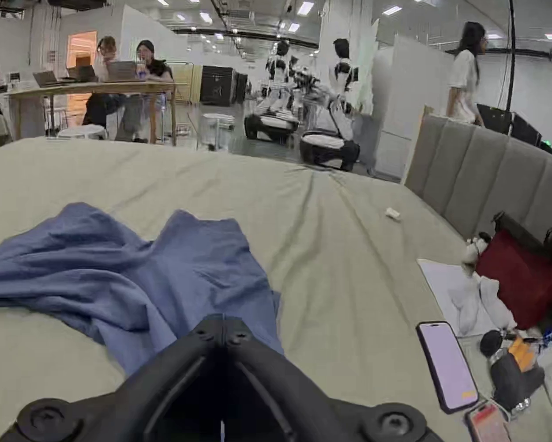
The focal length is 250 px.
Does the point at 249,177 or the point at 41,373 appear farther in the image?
the point at 249,177

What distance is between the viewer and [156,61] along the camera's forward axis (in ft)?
6.513

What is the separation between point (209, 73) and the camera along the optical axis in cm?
681.1

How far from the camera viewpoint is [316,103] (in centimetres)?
337.5

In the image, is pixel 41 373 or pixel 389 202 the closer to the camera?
pixel 41 373

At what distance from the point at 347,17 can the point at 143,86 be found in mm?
5301

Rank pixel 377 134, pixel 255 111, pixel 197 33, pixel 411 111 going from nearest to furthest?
pixel 411 111, pixel 377 134, pixel 255 111, pixel 197 33

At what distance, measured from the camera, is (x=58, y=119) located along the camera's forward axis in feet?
7.363

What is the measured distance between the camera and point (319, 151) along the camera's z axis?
2809 mm

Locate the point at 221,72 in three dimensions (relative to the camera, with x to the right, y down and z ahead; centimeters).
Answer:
(-155.1, -468.7, 686.5)

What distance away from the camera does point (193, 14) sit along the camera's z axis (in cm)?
609.3

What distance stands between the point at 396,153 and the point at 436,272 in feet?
9.205

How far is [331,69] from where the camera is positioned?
250.9cm

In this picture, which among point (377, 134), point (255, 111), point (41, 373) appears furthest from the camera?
point (255, 111)

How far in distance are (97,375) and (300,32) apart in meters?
9.064

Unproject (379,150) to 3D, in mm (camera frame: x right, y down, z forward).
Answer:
(1300, -839, 2898)

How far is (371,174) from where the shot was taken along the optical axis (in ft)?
9.924

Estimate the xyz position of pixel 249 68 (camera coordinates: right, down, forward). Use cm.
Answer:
(-67.1, -483.2, 699.2)

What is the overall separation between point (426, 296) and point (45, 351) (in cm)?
60.3

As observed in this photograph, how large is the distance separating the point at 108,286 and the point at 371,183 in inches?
38.79

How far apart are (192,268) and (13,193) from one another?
58.6cm

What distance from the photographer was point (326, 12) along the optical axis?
4363 millimetres

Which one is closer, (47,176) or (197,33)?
(47,176)
